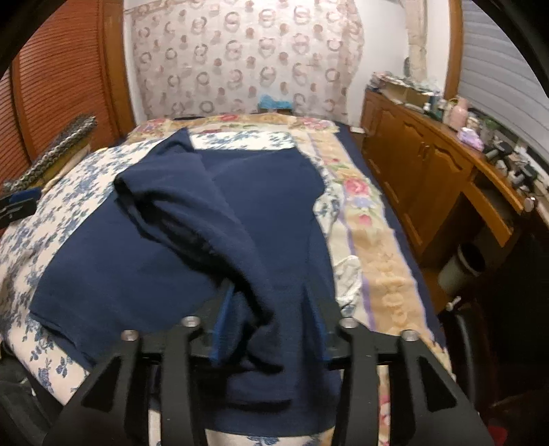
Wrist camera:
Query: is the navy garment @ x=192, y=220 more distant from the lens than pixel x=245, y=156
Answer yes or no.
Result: no
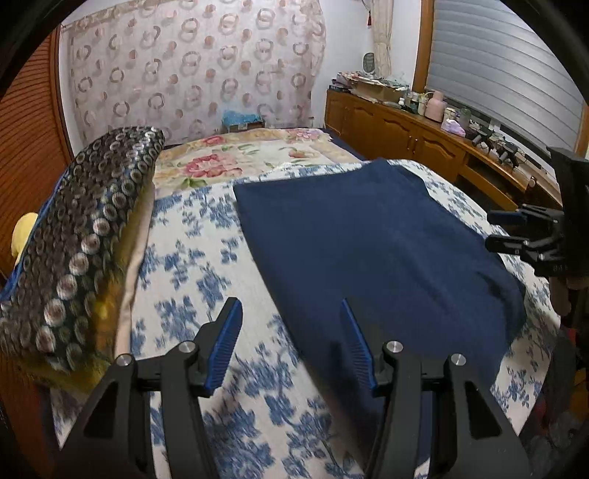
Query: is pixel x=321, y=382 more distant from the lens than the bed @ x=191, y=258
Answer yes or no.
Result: no
